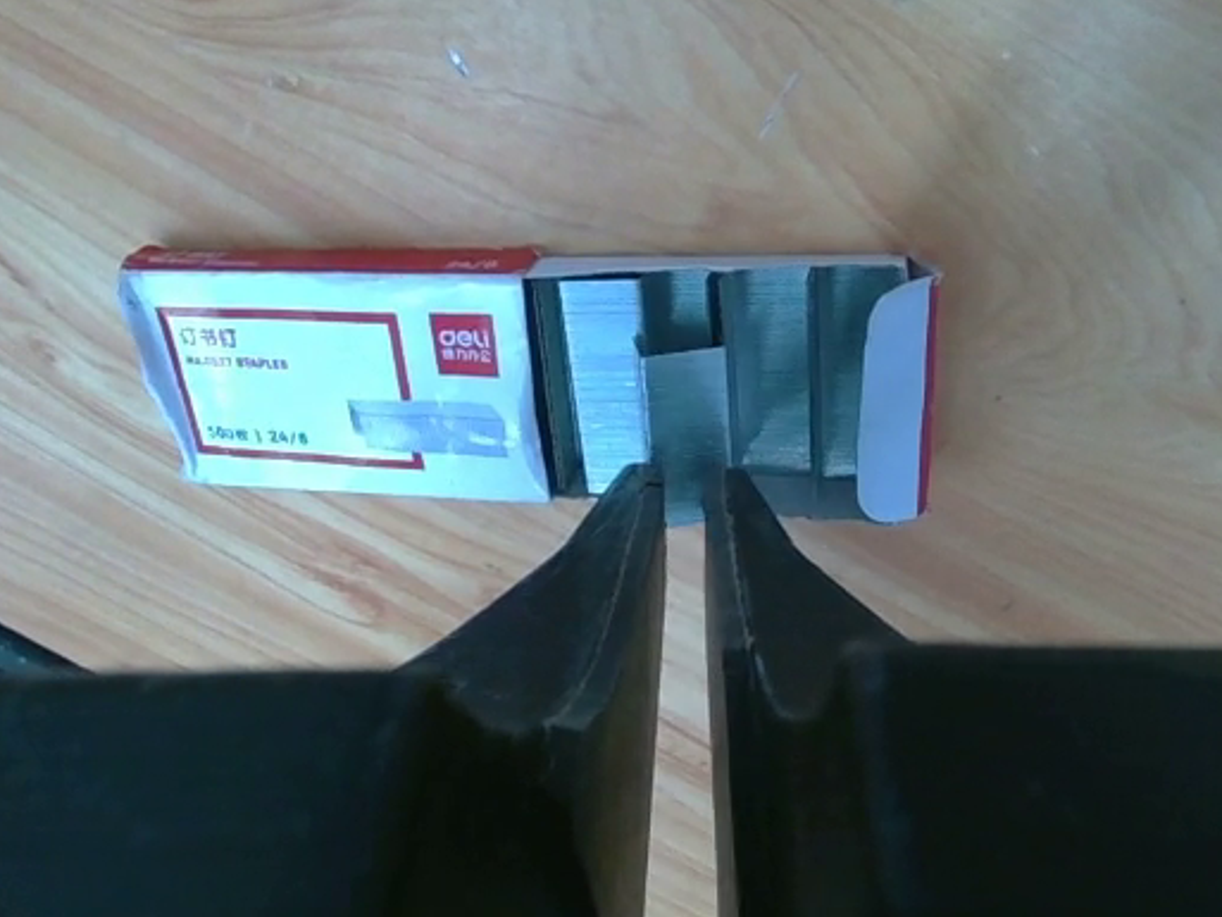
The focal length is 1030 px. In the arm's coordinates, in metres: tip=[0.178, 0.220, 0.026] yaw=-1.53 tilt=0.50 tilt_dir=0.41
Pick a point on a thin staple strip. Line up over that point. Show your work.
Thin staple strip: pixel (682, 398)
Going straight down, the gripper lands at: (686, 469)
Offset right in the image: about -0.001 m
Offset up in the image: about 0.011 m
Image right, in the arm's axes = (cos(yaw), sin(yaw)) = (cos(-1.53), sin(-1.53)) = (0.041, -0.999)
Image up, in the arm's axes = (-sin(yaw), cos(yaw)) = (0.999, 0.041)
Move = offset right * image right + offset up * image up = -0.001 * (0.041, -0.999) + 0.011 * (0.999, 0.041) = (0.011, 0.001) m
Target = tip + move = (0.178, 0.220) + (0.011, 0.001) = (0.189, 0.221) m
Length of the move = sqrt(0.011^2 + 0.001^2) = 0.011 m
Lined up to begin with (within 0.02 m)? 0.011 < 0.02, so yes
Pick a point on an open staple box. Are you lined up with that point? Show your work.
Open staple box: pixel (327, 398)
Going straight down, the gripper lands at: (686, 469)
Offset right in the image: about -0.058 m
Offset up in the image: about 0.007 m
Image right, in the arm's axes = (cos(yaw), sin(yaw)) = (cos(-1.53), sin(-1.53)) = (0.041, -0.999)
Image up, in the arm's axes = (-sin(yaw), cos(yaw)) = (0.999, 0.041)
Move = offset right * image right + offset up * image up = -0.058 * (0.041, -0.999) + 0.007 * (0.999, 0.041) = (0.005, 0.058) m
Target = tip + move = (0.178, 0.220) + (0.005, 0.058) = (0.183, 0.278) m
Length of the move = sqrt(0.005^2 + 0.058^2) = 0.058 m
Lined up (within 0.02 m)? 0.058 >= 0.02, so no
